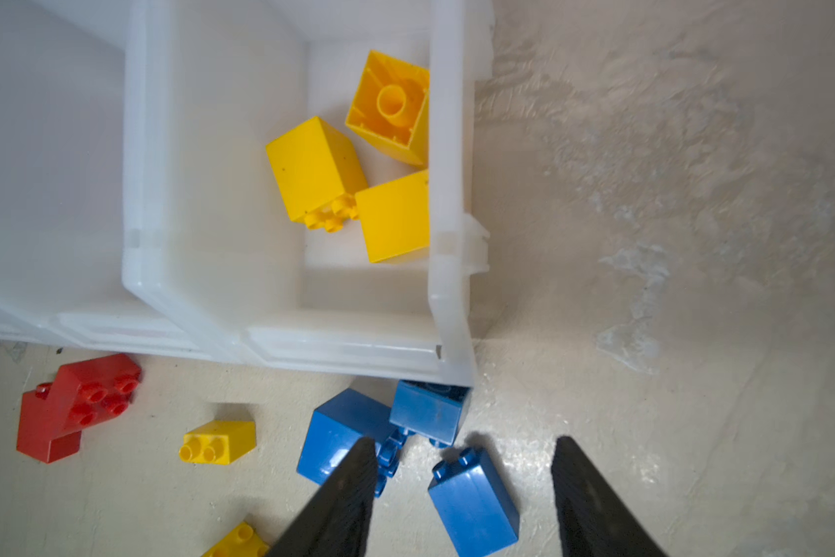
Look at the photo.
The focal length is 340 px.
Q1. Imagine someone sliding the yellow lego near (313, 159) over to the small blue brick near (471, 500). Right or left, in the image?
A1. right

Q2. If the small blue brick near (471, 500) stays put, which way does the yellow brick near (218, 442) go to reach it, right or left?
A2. right

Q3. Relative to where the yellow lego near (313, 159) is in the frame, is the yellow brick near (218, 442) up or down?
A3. down

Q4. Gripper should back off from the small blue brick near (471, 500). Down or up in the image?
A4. up

